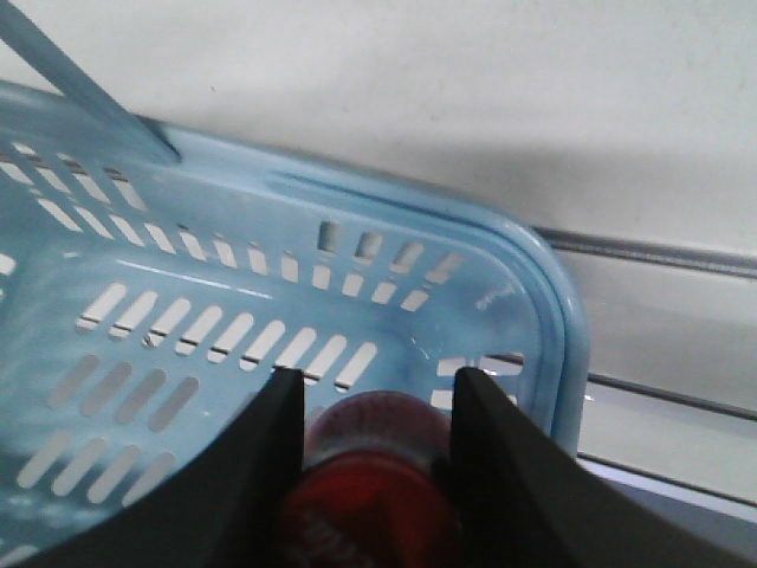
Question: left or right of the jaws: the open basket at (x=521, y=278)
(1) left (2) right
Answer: (2)

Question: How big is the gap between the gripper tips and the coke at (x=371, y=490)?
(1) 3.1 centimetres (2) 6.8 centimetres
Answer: (1)

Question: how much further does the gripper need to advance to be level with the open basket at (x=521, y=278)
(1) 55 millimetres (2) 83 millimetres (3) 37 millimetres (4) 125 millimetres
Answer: (1)

